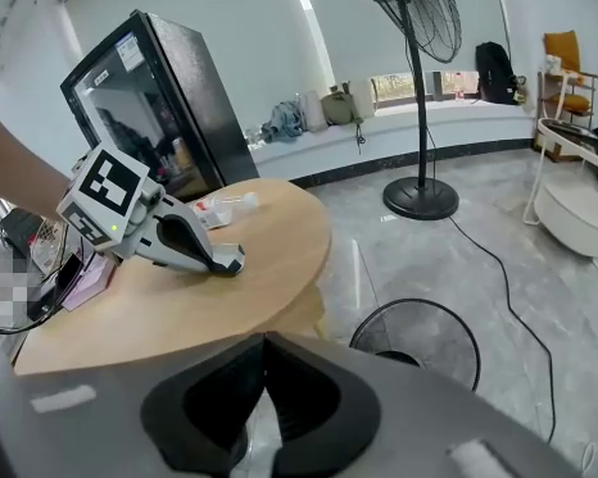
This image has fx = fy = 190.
[request] Q: distance between the black cabinet near x=152, y=101 and the point at x=220, y=60, in cm? A rough figure will do. Reply in plain English.
[reply] Between the black cabinet near x=152, y=101 and the point at x=220, y=60, the distance is 101 cm.
[request] How far is the point at x=350, y=164 to the point at x=322, y=224, in cm? A rough figure will do. Reply in plain English.
[reply] Going straight from the point at x=350, y=164 to the point at x=322, y=224 covers 116 cm.
[request] How far off is the black cabinet near x=152, y=101 from whoever took this picture, in cm? A rough figure will do. Reply in plain English.
[reply] The camera sees the black cabinet near x=152, y=101 at a depth of 39 cm.
[request] does the camera sit more than 20 cm from the point at x=252, y=263
(Y/N)
[reply] Y.
[request] what is distance between the point at x=238, y=301 and the point at x=285, y=240
Use cm. A rough figure will do. Reply in plain English.
[reply] Going straight from the point at x=238, y=301 to the point at x=285, y=240 covers 12 cm.
[request] What's the depth to the point at x=220, y=60, in cm? A rough figure will do. Reply in plain English.
[reply] The point at x=220, y=60 has a depth from the camera of 97 cm.
